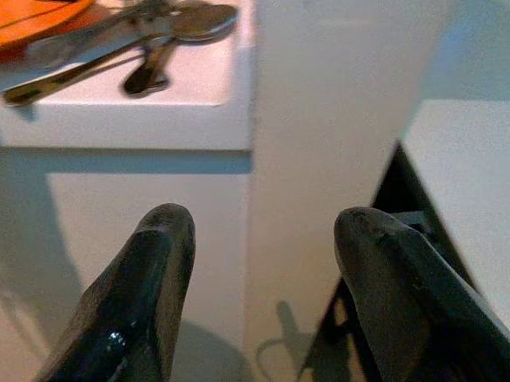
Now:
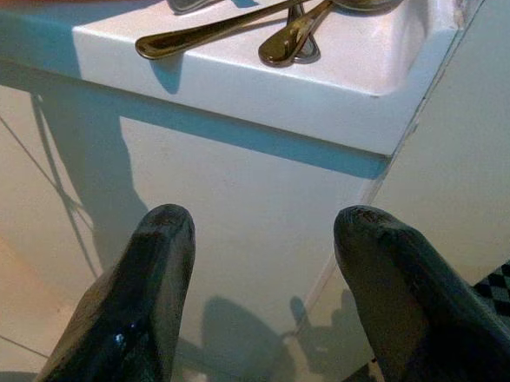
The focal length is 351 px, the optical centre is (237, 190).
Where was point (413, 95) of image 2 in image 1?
[245, 99]
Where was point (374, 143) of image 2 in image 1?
[232, 143]
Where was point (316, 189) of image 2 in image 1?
[206, 193]
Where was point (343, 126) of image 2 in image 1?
[204, 134]
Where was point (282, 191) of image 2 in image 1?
[180, 202]
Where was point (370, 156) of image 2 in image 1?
[236, 154]
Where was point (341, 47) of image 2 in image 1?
[186, 72]
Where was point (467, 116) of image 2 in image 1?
[288, 106]
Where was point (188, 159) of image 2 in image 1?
[89, 195]
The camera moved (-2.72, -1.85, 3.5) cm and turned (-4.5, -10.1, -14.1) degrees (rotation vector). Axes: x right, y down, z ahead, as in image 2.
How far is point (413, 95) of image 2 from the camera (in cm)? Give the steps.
In image 1: (245, 99)
Lens distortion: small
Without the rotation = (245, 99) rotated by (4.5, 10.1, 14.1) degrees = (335, 79)
Disparity in x = 335 - 413 = -78 px
Pixels from centre = 335 - 237 = 98 px
Depth = (focal length * move right - pixels from centre * move ahead) / disparity = (351 * (-2.72) - 98 * 3.5) / (-78) = (-954.72 - 343) / (-78) = -1297.72 / (-78) = 16.6 cm
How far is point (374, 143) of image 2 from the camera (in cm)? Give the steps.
In image 1: (232, 143)
Lens distortion: small
Without the rotation = (232, 143) rotated by (4.5, 10.1, 14.1) degrees = (310, 122)
Disparity in x = 310 - 374 = -64 px
Pixels from centre = 310 - 237 = 73 px
Depth = (focal length * move right - pixels from centre * move ahead) / disparity = (351 * (-2.72) - 73 * 3.5) / (-64) = (-954.72 - 255.5) / (-64) = -1210.22 / (-64) = 18.9 cm
